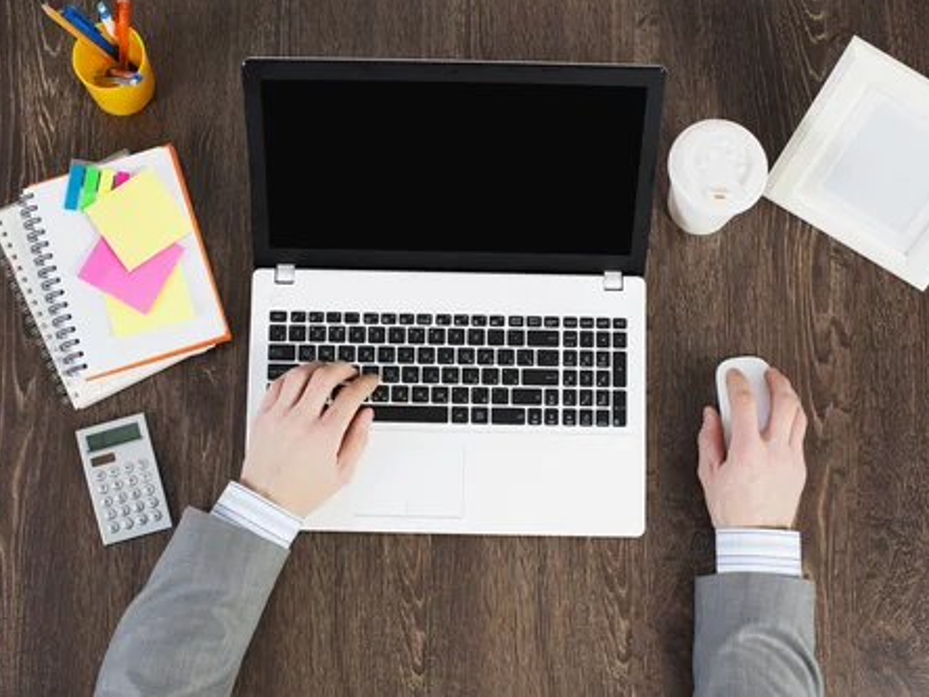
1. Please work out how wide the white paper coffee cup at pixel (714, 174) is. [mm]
93 mm
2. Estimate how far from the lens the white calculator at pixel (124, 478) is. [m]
1.595 m
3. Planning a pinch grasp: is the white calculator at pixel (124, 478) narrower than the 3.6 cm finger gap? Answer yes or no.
No
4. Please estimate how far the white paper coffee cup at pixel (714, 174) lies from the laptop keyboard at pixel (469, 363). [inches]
11.4 in
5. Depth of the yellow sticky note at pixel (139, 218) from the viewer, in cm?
162.9 cm
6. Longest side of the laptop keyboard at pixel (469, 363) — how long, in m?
0.340 m
